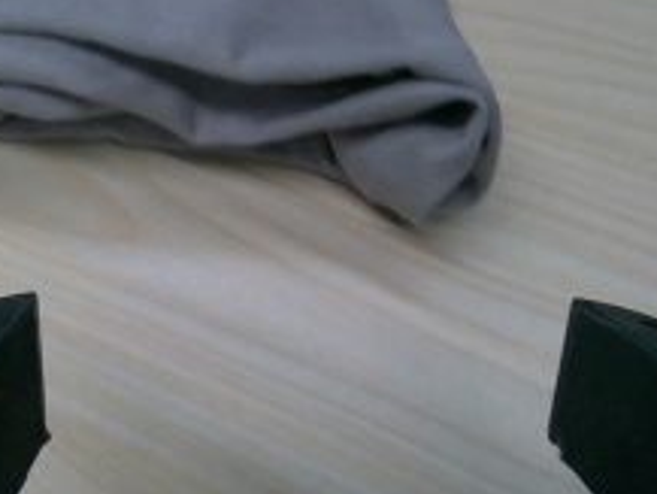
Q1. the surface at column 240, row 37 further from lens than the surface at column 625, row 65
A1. no

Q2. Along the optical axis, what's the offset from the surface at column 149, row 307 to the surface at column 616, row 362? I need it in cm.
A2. -7.2 centimeters

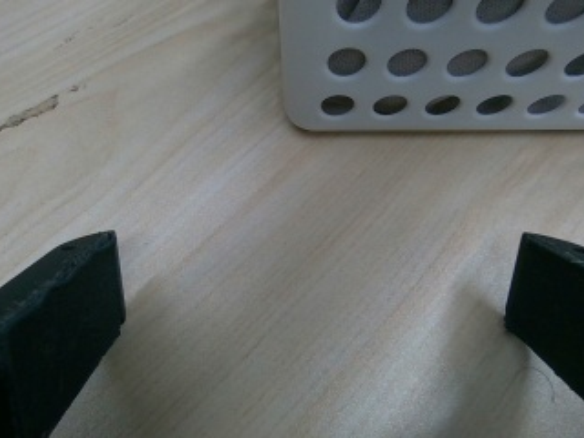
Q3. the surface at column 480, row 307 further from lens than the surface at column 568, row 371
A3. yes

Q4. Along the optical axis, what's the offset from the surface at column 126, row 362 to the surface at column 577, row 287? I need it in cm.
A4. -3.2 centimeters

